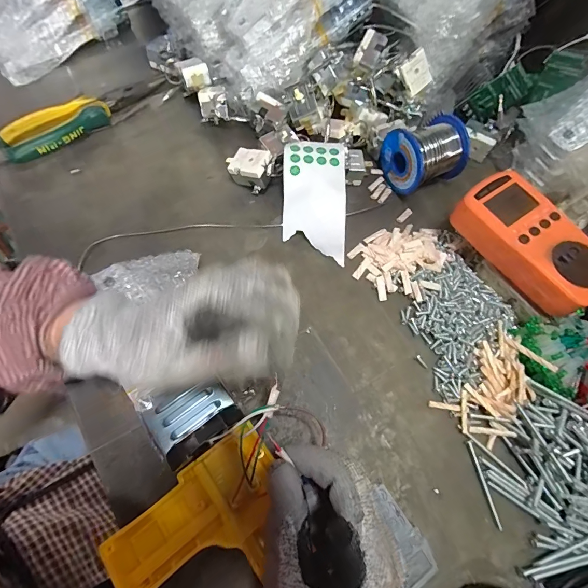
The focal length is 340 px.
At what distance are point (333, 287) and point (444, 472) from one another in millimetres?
178

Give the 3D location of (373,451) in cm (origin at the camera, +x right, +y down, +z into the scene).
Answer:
(6.3, 12.5, 27.1)

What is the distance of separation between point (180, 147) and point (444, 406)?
1.232ft

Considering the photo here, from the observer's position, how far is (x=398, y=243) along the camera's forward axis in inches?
13.16

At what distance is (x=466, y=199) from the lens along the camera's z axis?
0.293 meters

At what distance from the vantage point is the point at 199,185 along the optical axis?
1.183 ft

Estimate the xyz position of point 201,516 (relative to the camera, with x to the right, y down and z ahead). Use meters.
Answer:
(-0.065, 0.156, 0.239)

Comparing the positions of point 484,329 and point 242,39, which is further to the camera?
point 242,39

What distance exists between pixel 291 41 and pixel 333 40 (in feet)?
0.173

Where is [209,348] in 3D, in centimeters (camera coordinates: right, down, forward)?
(-4.5, 2.9, 18.3)

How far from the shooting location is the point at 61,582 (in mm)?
303

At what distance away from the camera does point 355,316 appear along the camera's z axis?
314mm

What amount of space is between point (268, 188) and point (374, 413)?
24.7 centimetres

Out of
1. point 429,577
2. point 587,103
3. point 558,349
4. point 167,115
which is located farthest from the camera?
point 167,115

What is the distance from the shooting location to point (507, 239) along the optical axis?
0.277m

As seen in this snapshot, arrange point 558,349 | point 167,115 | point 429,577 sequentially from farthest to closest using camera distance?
point 167,115
point 558,349
point 429,577

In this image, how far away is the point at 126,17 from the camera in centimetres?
43.5

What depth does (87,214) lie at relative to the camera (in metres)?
0.336

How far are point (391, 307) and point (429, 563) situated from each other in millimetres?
196

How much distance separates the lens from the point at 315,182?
13.23 inches

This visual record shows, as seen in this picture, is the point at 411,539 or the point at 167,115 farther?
the point at 167,115

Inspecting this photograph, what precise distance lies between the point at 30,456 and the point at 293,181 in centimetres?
47.2
